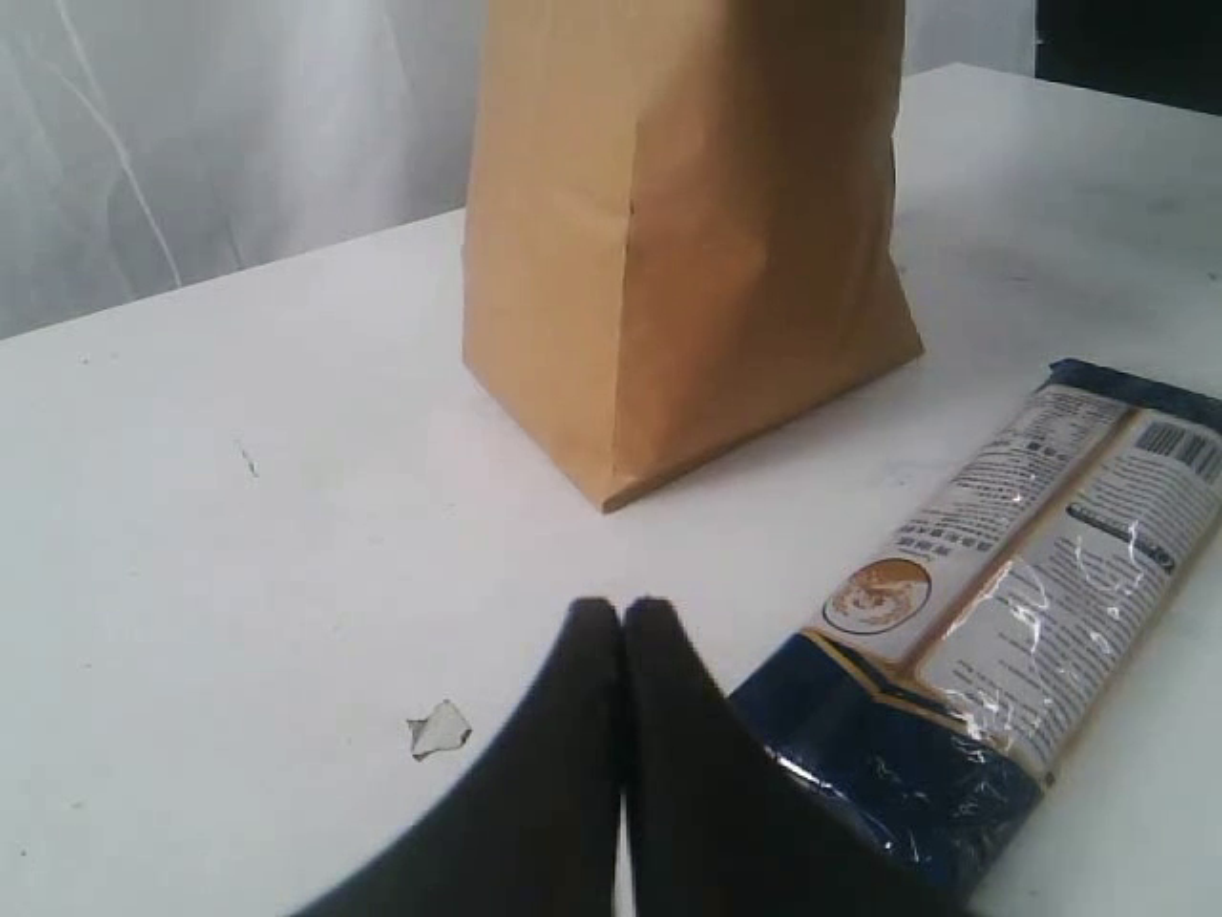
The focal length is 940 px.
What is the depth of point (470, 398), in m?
0.518
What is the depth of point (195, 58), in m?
0.710
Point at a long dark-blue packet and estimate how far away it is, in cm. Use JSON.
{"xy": [1032, 595], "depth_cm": 32.0}
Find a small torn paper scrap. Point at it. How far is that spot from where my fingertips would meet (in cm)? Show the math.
Where the fingertips would meet: at (620, 666), depth ≈ 12.0 cm
Small torn paper scrap: at (442, 726), depth ≈ 33.2 cm
Ahead = object depth - fingertip depth = 33.2 - 12.0 = 21.2 cm
Right of the fingertips ≈ -6.0 cm
Down from the fingertips ≈ 7.7 cm
Total distance = √(ahead² + right² + down²) = √(21.2² + (-6.0)² + 7.7²) = 23.3 cm
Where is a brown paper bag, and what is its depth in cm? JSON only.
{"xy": [688, 230], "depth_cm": 35.6}
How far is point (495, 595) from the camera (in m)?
0.385
